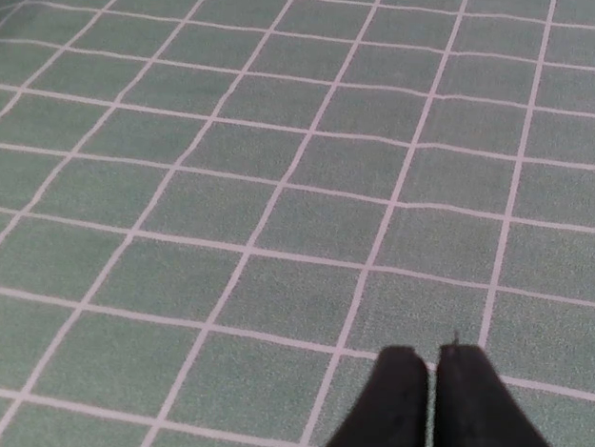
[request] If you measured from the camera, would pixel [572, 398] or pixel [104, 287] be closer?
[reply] pixel [572, 398]
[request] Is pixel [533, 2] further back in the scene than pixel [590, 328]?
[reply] Yes
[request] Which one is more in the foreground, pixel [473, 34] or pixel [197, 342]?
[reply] The nearer one is pixel [197, 342].
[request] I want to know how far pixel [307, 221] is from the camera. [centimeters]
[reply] The depth is 32.7 cm.
